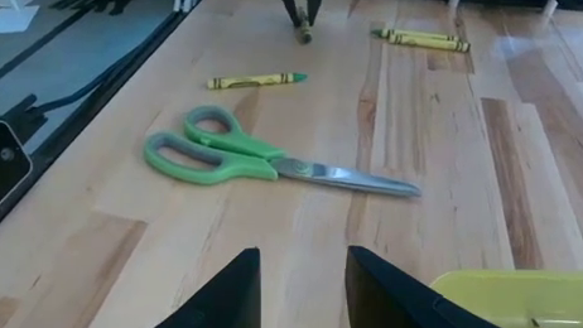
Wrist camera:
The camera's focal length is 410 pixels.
> For a vector drawn from the yellow crayon @ (452,46) to the scissors @ (242,155) in image coordinates, does its horizontal component point right or left?
left
> Suppose the picture is reflected across a vertical line. Would the yellow crayon @ (452,46) then sit to the right or left of the scissors @ (242,155)?
left
> With a dark bar growing down from the image's top, would the scissors @ (242,155) stay uncovered longer than the yellow crayon @ (452,46)?
yes
